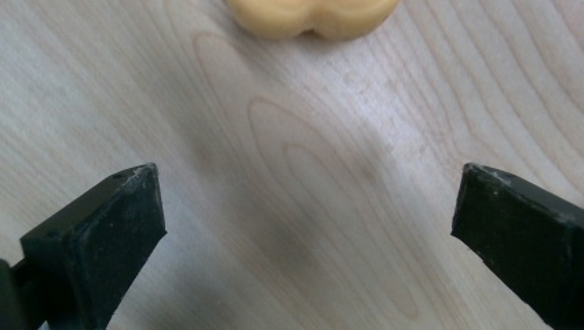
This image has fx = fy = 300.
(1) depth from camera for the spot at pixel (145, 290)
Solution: 12.6 centimetres
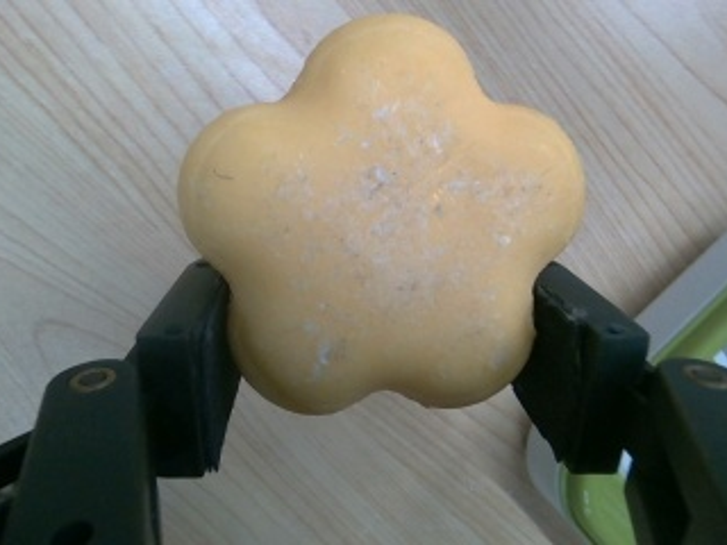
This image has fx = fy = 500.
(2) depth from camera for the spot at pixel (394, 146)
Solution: 6.7 centimetres
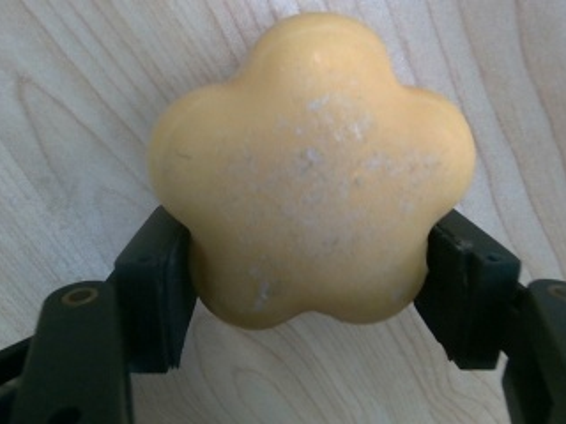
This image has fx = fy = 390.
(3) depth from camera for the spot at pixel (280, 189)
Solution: 6.6 centimetres
